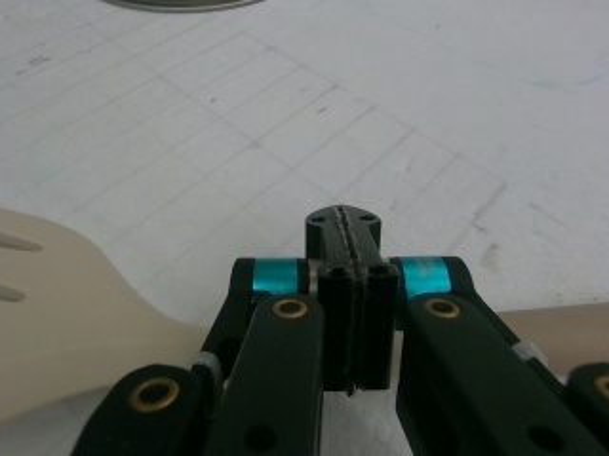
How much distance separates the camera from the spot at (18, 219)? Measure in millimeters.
124 mm

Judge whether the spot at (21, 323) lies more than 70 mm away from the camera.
yes

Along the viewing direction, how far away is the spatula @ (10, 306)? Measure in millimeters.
95 mm

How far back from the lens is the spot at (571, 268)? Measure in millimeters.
130 mm

